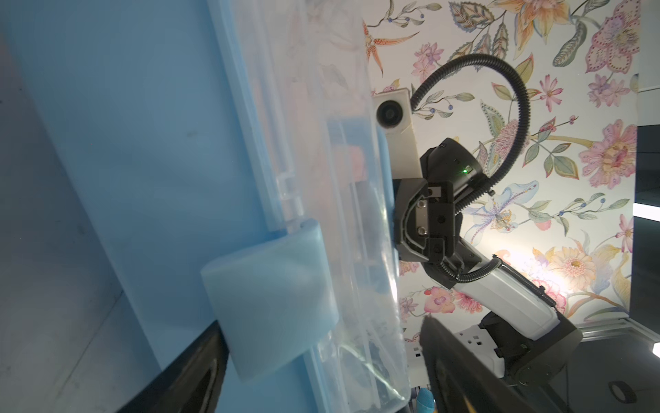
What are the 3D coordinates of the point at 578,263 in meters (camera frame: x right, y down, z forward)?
(0.765, 0.179, 0.701)

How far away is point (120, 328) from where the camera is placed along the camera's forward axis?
0.429ft

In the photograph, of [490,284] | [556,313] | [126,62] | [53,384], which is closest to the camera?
[126,62]

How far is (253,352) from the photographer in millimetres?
87

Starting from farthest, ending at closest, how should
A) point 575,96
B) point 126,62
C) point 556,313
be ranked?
point 575,96 → point 556,313 → point 126,62

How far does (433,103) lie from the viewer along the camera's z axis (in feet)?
2.091

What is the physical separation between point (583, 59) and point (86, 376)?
1.016 meters

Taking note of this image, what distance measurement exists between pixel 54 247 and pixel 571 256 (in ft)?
3.480

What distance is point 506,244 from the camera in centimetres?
70.3

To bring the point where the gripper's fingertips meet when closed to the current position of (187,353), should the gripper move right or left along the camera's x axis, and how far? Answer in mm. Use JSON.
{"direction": "left", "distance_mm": 43}

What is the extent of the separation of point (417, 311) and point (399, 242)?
702 mm

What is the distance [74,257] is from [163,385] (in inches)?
3.92

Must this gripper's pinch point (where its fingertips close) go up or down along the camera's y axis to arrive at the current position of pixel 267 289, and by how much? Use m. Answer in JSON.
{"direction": "up", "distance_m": 0.020}

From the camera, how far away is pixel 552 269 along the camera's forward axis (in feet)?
2.329

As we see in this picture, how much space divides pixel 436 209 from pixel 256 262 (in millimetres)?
174

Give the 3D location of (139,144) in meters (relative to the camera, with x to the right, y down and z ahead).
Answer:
(-0.064, -0.018, 0.079)

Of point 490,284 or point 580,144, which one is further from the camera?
point 580,144

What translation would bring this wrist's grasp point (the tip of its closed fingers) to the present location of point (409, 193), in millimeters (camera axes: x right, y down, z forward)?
(65, -56, 86)

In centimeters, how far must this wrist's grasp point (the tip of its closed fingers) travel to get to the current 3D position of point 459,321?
85.3

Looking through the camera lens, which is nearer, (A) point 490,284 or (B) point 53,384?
(B) point 53,384

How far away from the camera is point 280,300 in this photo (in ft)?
0.291

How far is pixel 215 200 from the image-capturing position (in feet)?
0.290

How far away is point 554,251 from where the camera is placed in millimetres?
699

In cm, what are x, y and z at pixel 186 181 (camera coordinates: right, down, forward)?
(-5.2, -0.7, 8.4)

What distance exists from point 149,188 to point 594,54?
38.51 inches

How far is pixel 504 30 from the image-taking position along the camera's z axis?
1.965ft

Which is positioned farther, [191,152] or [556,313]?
[556,313]
